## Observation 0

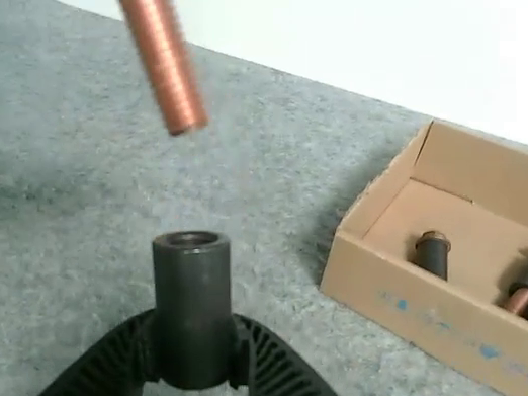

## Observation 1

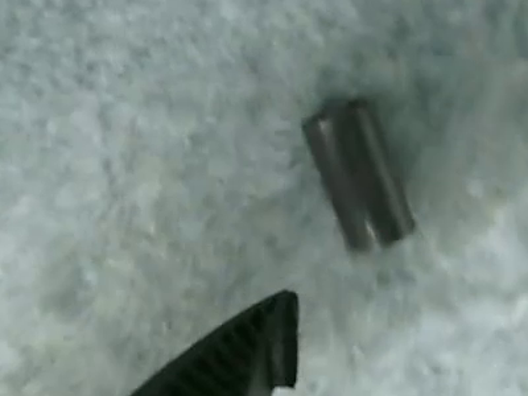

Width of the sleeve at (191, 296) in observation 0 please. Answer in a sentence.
The span of the sleeve at (191, 296) in observation 0 from edge to edge is 0.7 inches.
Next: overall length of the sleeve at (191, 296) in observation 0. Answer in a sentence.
Physically, the sleeve at (191, 296) in observation 0 is about 1.6 inches in length.
